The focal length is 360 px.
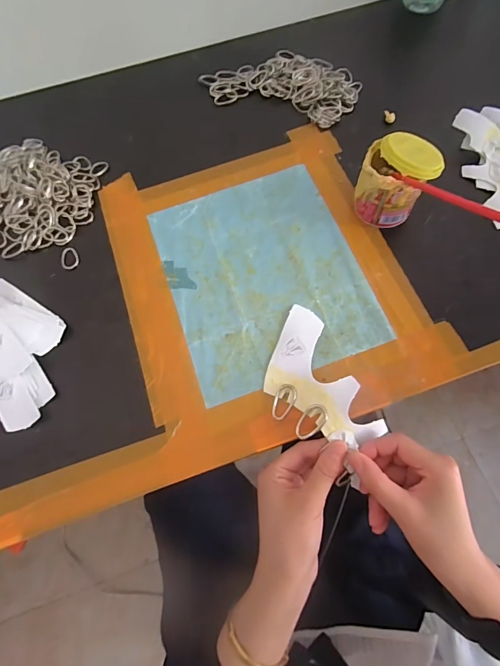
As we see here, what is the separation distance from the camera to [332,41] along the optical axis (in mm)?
562

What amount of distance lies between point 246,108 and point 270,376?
38.3cm

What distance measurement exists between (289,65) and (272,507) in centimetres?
55.9

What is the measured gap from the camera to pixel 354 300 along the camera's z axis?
38.0 centimetres

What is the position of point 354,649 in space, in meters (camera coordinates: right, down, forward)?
(0.099, 0.298, 0.363)

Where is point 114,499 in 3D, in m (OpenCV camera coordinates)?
(-0.120, 0.147, 0.338)

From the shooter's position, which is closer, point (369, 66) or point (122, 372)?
point (122, 372)

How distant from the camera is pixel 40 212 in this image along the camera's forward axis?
0.44 meters

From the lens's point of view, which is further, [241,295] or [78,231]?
[78,231]

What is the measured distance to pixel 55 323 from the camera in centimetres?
38.4

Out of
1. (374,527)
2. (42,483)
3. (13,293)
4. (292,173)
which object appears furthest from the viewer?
(292,173)

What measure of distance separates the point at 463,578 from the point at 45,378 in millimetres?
402

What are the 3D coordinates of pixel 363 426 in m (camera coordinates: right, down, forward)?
(0.101, 0.081, 0.323)

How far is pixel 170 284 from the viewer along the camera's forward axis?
1.326 ft

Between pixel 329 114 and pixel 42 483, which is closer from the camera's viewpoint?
pixel 42 483

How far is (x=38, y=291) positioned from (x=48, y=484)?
203 mm

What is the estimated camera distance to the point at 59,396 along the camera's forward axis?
372mm

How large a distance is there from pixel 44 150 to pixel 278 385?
1.454ft

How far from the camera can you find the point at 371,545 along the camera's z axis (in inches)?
17.51

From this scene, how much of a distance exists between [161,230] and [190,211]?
0.04 meters

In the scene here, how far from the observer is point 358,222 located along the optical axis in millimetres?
410

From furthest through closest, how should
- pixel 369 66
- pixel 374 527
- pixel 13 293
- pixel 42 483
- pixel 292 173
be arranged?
pixel 369 66 > pixel 292 173 > pixel 13 293 > pixel 42 483 > pixel 374 527

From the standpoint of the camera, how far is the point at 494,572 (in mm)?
285
